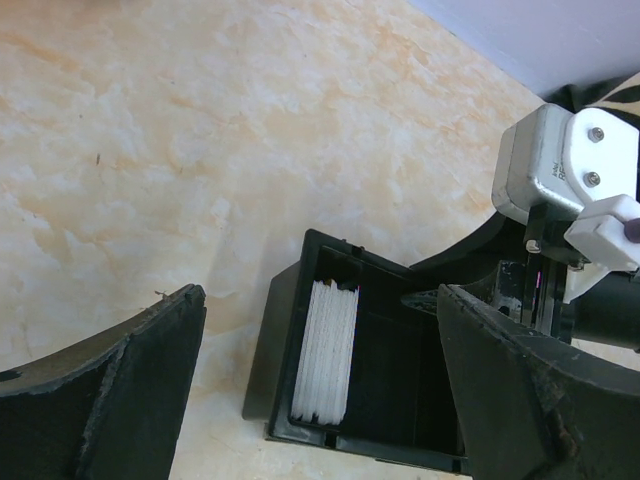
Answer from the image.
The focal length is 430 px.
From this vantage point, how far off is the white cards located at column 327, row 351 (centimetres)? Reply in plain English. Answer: From where the picture was taken, the white cards located at column 327, row 351 is about 25.7 centimetres away.
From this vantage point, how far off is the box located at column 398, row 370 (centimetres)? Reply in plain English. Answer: From where the picture was taken, the box located at column 398, row 370 is about 32.2 centimetres away.
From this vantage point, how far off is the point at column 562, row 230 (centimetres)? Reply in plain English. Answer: From where the picture was taken, the point at column 562, row 230 is about 15.9 centimetres away.
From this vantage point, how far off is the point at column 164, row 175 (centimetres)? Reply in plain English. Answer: From where the picture was taken, the point at column 164, row 175 is about 31.3 centimetres away.
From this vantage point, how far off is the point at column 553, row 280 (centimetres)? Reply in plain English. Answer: From where the picture was taken, the point at column 553, row 280 is about 19.4 centimetres away.
